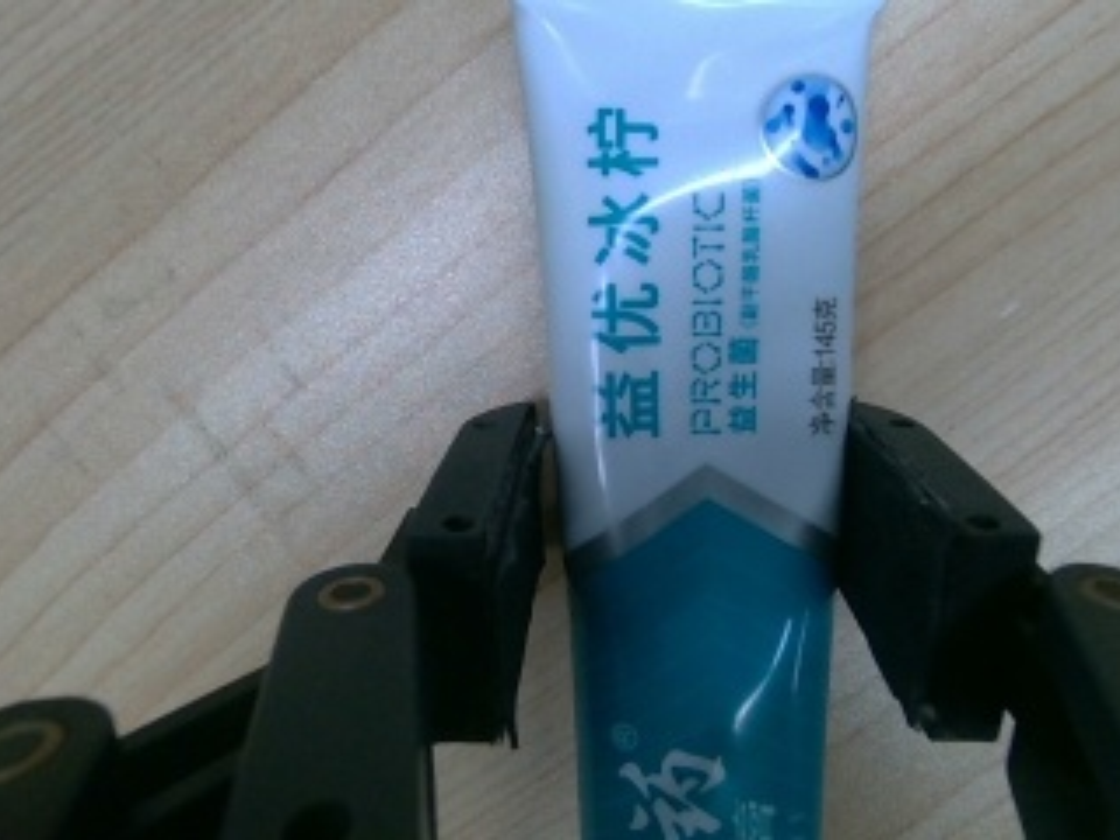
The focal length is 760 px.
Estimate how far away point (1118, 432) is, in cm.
10.7
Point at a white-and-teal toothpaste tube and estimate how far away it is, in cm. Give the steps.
Location: (694, 96)
Opposite edges: (554, 420), (845, 420)
Span in the image = 845 - 554 = 291 px
Physical span ≈ 3.1 cm
Distance from the camera = focal length * physical span / span in the image = 760 * 3.1 / 291 = 8.1 cm
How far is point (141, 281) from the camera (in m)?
0.108
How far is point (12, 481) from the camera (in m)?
0.114
